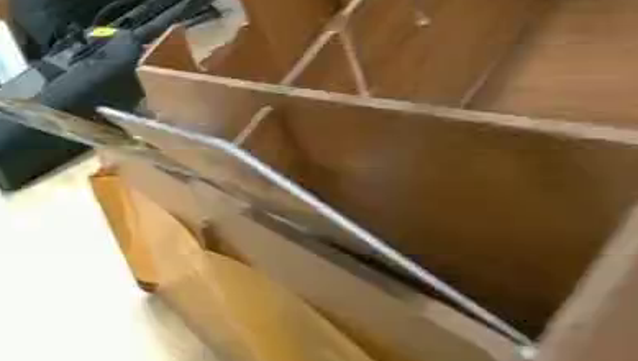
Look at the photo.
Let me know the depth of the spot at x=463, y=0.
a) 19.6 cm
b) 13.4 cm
a
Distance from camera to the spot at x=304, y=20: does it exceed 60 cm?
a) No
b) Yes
a
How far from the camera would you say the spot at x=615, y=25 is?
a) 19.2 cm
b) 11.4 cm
a
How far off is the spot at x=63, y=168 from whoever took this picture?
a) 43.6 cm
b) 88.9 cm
a
